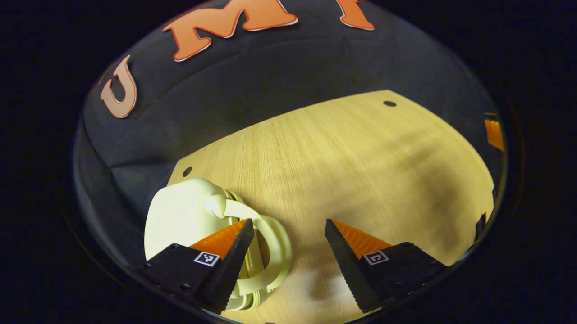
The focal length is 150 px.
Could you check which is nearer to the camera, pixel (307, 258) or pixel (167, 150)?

pixel (307, 258)

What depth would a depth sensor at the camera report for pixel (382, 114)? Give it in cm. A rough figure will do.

34cm

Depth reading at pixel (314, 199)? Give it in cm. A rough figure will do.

25cm

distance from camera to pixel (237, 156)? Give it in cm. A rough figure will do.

40cm

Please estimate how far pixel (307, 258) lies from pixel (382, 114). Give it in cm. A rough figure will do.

45cm

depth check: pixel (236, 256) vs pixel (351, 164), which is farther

pixel (351, 164)

